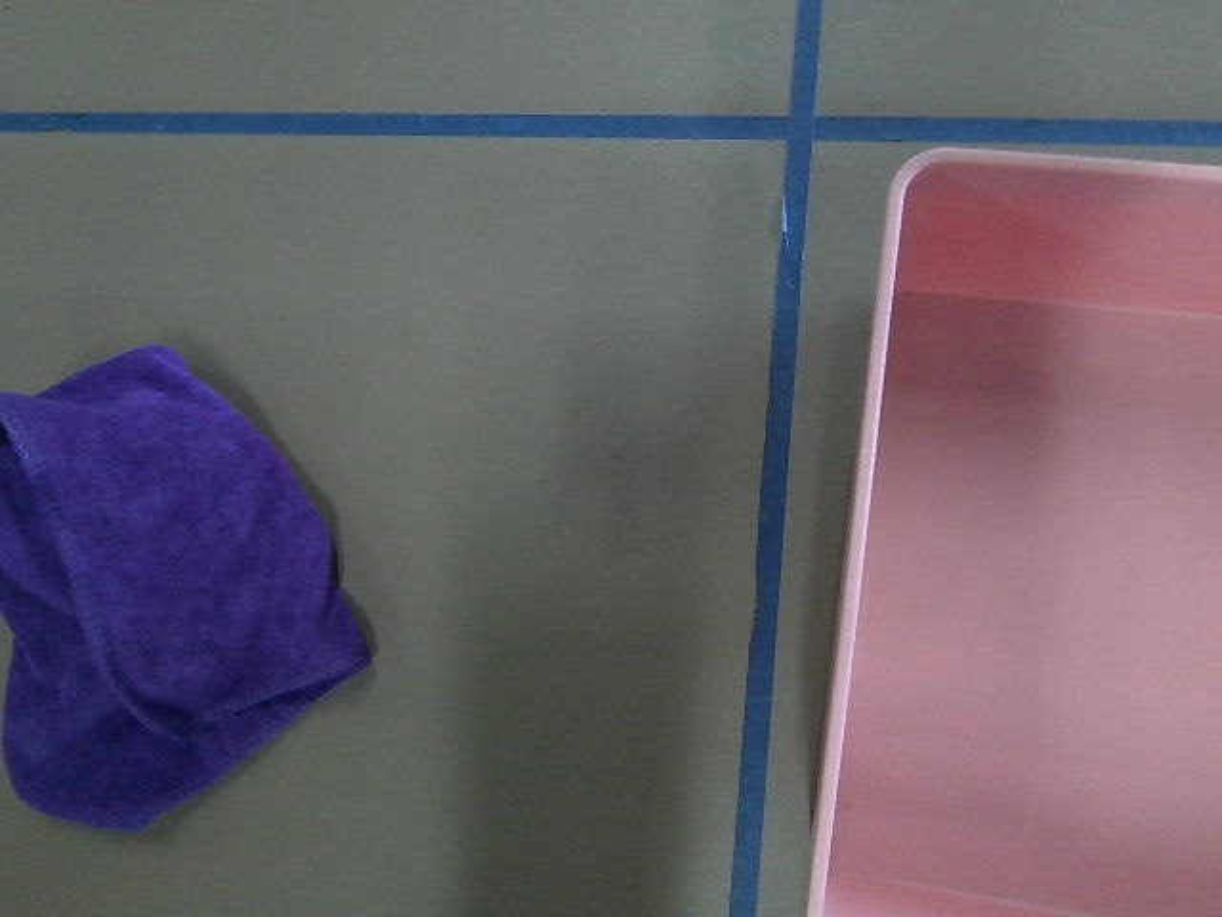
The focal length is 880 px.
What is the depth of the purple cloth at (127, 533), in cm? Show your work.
Real size ≈ 17.8 cm
Edge pixels: (74, 376), (211, 782)
Size in the image = √((211 - 74)² + (782 - 376)²) = 428 px
Distance = focal length · real size / size in the image = 880 · 17.8 / 428 = 36.6 cm
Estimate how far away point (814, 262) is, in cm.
35.3
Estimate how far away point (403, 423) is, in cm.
37.5
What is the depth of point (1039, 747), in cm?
32.0
